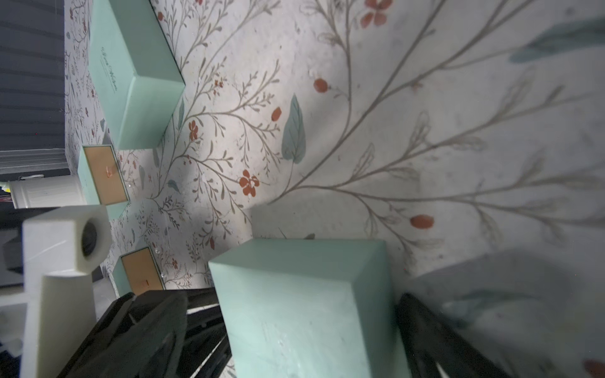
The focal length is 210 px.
**How far must the end effector move forward until its tips are level with the box at pixel column 104, row 188 (mm)?**
212

**Give me the side offset to the box at pixel column 104, row 188, measured from the fingertips. [mm] Use signs: + is right.**
-280

